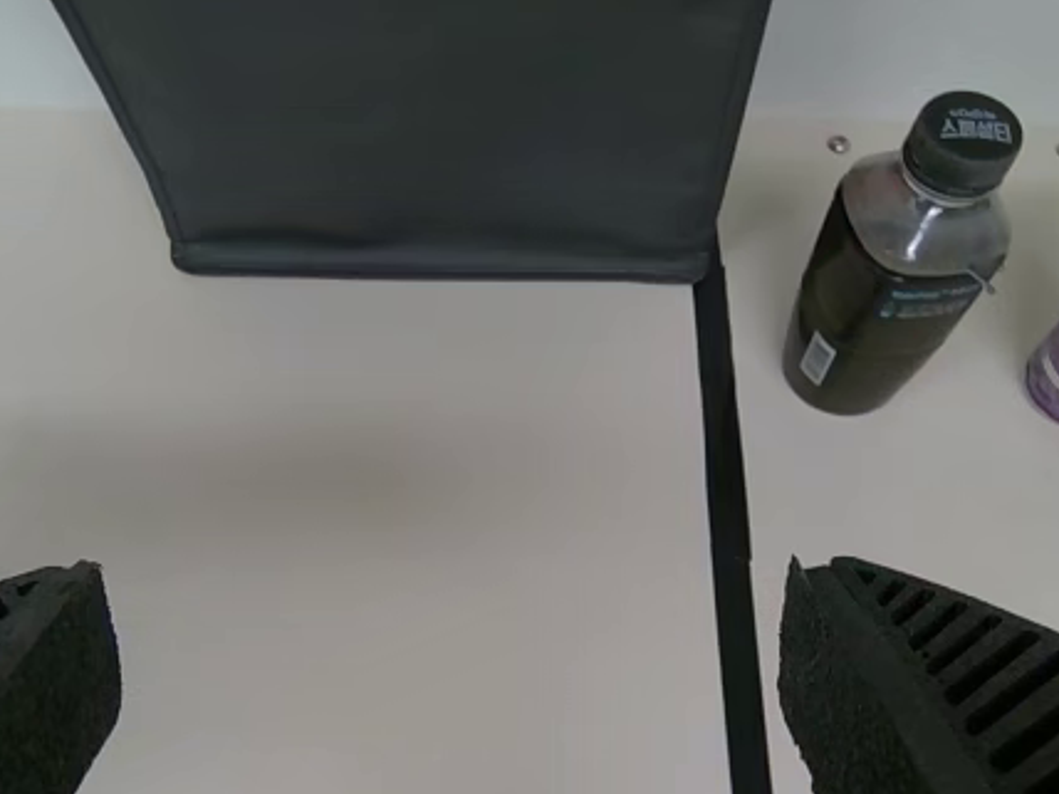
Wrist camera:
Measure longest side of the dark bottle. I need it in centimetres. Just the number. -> 16.2
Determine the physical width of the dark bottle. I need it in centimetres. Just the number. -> 7.2
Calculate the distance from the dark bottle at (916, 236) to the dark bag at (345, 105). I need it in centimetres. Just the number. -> 25.9
